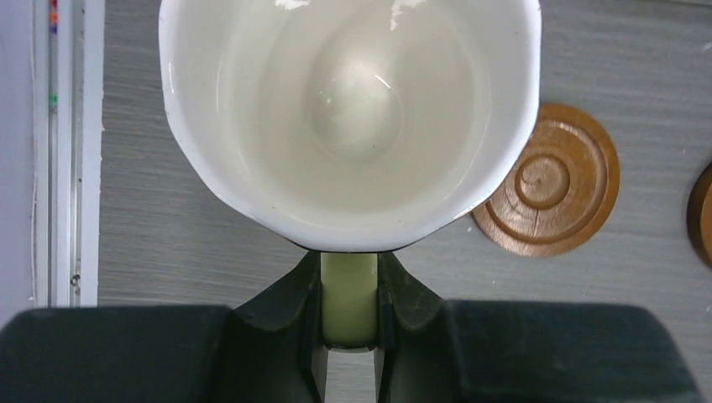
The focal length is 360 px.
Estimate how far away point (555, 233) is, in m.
0.263
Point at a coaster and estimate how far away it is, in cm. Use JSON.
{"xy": [547, 209], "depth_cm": 26.2}
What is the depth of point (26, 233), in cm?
27.2
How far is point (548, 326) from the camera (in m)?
0.032
